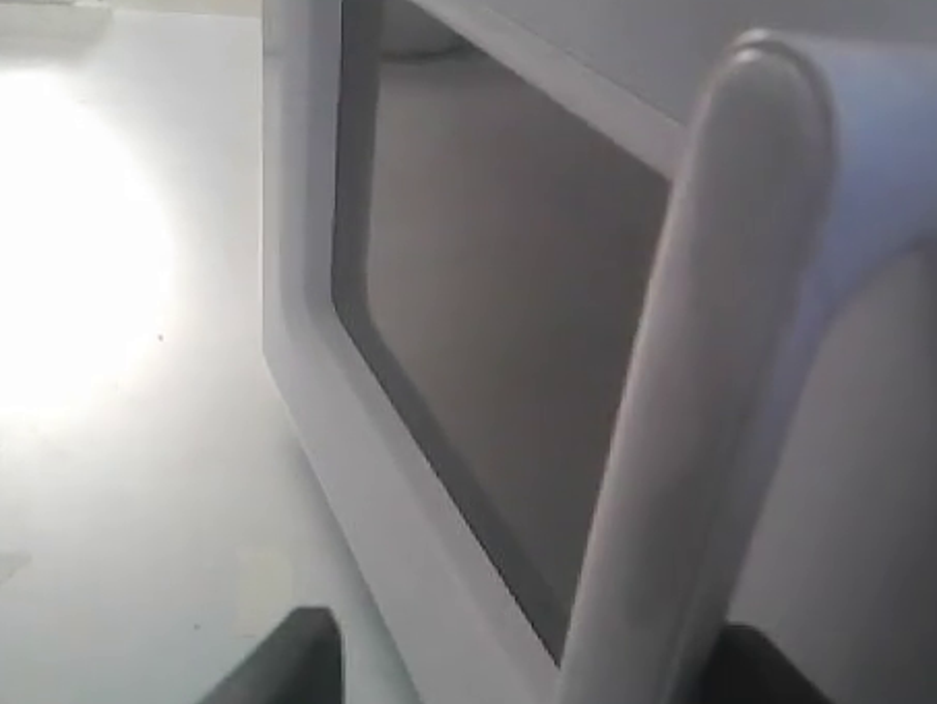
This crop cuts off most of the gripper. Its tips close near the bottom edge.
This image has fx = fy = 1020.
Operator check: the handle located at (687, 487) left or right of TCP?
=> Should be right.
